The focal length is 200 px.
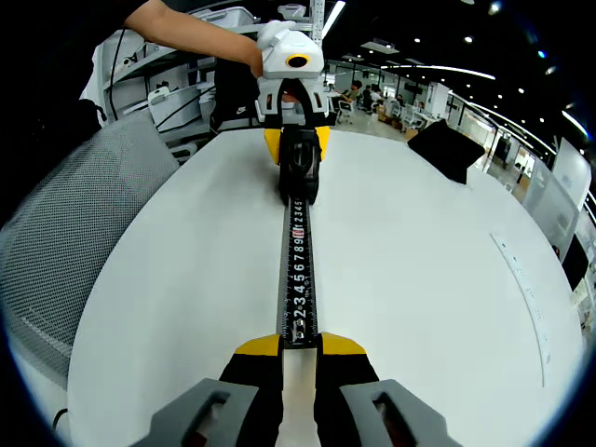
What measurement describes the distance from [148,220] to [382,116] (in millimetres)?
5277

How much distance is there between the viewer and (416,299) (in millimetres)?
150

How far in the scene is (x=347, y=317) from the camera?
141mm

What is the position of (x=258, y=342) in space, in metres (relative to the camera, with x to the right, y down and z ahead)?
(-0.021, 0.053, 0.089)

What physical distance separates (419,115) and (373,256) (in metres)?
4.535

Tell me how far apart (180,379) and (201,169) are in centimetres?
32.0

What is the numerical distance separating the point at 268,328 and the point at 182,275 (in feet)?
0.314

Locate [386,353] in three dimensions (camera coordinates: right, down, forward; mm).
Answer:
(64, 86, 119)

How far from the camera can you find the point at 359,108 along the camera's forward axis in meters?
4.410

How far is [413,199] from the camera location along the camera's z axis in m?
0.260

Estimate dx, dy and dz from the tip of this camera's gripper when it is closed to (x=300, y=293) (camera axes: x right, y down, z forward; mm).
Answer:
(-4, -22, 11)

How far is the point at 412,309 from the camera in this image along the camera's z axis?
0.470 ft

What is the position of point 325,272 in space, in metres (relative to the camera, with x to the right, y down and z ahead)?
(0.022, 0.030, 0.169)

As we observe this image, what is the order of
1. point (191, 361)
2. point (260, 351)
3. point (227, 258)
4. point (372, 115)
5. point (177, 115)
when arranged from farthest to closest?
1. point (372, 115)
2. point (177, 115)
3. point (227, 258)
4. point (191, 361)
5. point (260, 351)

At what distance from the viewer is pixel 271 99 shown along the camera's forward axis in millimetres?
218

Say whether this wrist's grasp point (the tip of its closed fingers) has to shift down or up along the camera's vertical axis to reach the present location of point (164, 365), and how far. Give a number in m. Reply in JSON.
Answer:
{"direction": "down", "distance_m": 0.035}

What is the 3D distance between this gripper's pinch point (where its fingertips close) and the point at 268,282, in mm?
52

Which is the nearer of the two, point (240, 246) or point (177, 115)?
point (240, 246)

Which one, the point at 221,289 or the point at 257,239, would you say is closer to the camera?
the point at 221,289

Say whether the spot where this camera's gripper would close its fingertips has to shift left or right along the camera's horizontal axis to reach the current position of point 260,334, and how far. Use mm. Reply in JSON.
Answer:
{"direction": "left", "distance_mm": 33}

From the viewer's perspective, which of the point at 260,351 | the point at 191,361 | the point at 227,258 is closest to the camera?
the point at 260,351

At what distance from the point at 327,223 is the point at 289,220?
44mm

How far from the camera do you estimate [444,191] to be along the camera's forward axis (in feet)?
0.969

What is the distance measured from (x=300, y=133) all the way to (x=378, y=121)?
5.025 m

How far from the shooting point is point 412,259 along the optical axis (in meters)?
0.182

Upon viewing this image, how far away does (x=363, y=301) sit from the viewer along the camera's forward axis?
0.150m

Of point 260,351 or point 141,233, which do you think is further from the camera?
point 141,233
